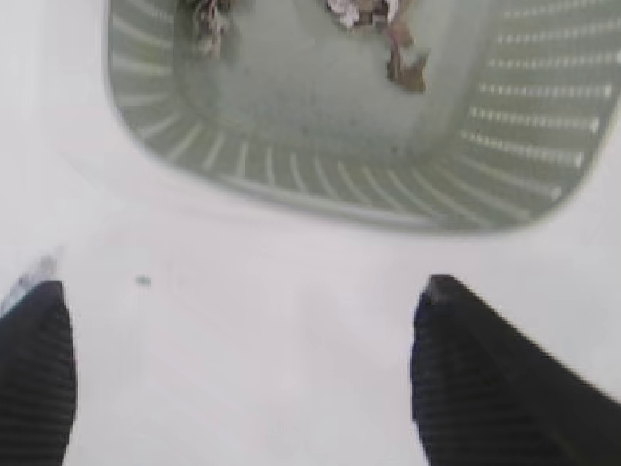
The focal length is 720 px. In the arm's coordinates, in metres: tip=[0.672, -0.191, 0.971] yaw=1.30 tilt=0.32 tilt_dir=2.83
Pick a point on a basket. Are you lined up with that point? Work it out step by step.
Basket: pixel (144, 44)
Where the gripper would land: (230, 205)
Gap right in the picture: about -0.029 m
Gap up in the picture: about 0.047 m
Picture right, in the arm's axes = (cos(yaw), sin(yaw)) = (cos(1.30), sin(1.30)) = (0.267, 0.964)
Picture up, in the arm's axes = (-sin(yaw), cos(yaw)) = (-0.964, 0.267)
Move = gap right * picture right + gap up * picture up = -0.029 * (0.267, 0.964) + 0.047 * (-0.964, 0.267) = (-0.053, -0.015) m
Target = tip + move = (0.672, -0.191) + (-0.053, -0.015) = (0.619, -0.206) m
Distance to move = sqrt((-0.053)^2 + (-0.015)^2) = 0.055 m
Lined up (within 0.02 m)? 0.055 >= 0.02, so no
